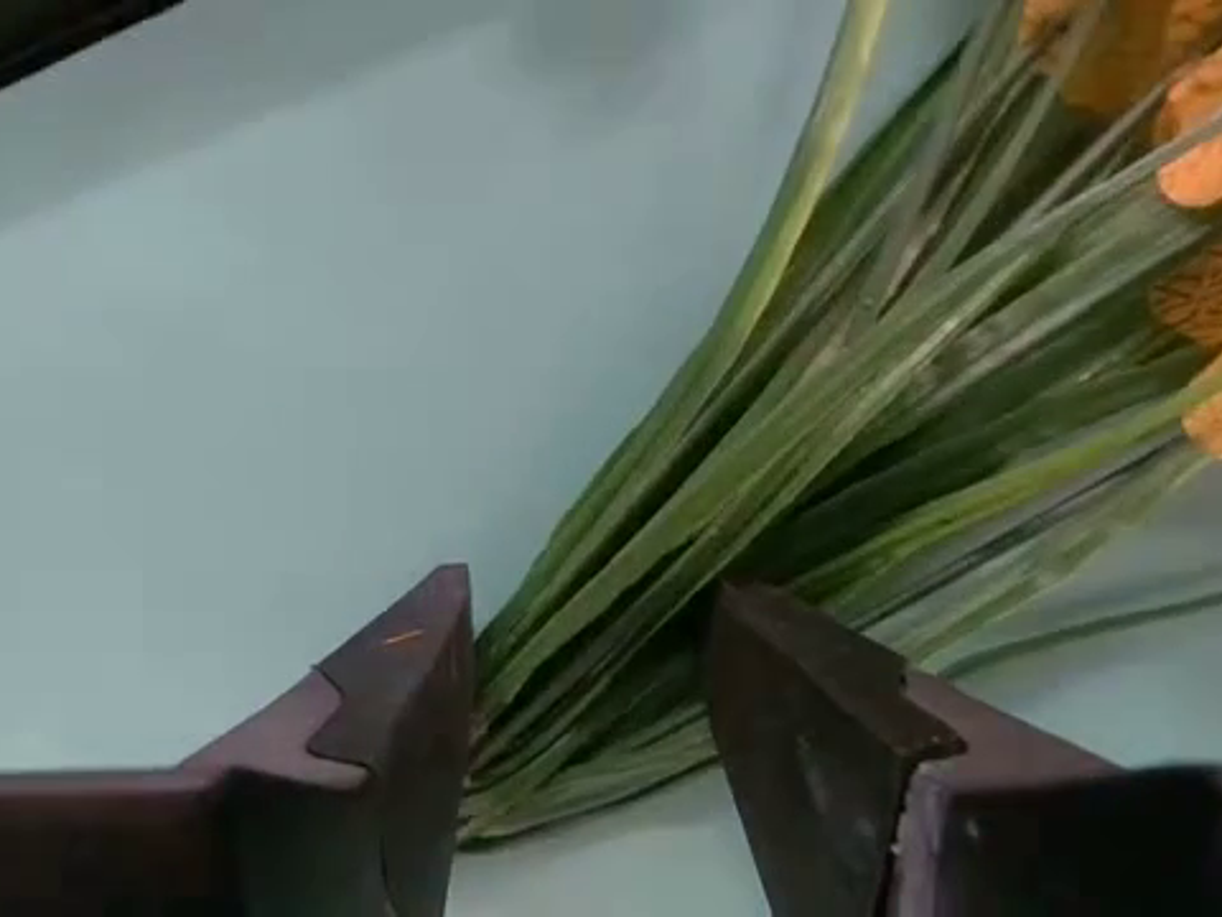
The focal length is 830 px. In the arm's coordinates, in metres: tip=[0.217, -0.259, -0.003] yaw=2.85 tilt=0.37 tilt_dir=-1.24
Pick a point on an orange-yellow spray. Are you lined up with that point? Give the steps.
Orange-yellow spray: at (892, 383)
Going straight down, the gripper lands at: (604, 599)
Gap right in the picture ≈ 0.034 m
Gap up in the picture ≈ 0.028 m
Picture right, in the arm's axes = (cos(yaw), sin(yaw)) = (cos(2.85), sin(2.85)) = (-0.958, 0.287)
Picture up, in the arm's axes = (-sin(yaw), cos(yaw)) = (-0.287, -0.958)
Move = gap right × picture right + gap up × picture up = 0.034 × (-0.958, 0.287) + 0.028 × (-0.287, -0.958) = (-0.041, -0.017) m
Target = tip + move = (0.217, -0.259) + (-0.041, -0.017) = (0.176, -0.276) m
Length of the move = √((-0.041)² + (-0.017)²) = 0.044 m
Lined up (within 0.02 m)? 0.044 ≥ 0.02, so no
